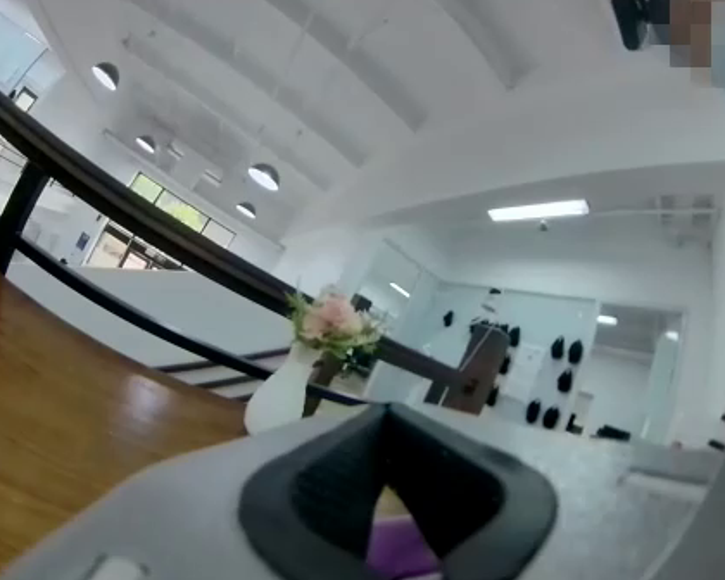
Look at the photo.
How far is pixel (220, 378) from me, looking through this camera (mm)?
1893 millimetres
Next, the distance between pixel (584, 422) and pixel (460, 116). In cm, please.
497.8 centimetres
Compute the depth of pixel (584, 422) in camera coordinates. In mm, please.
3098 millimetres
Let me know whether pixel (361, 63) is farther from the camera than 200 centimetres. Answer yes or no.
yes
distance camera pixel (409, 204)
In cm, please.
256.2 centimetres
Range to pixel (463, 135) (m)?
2.458 metres
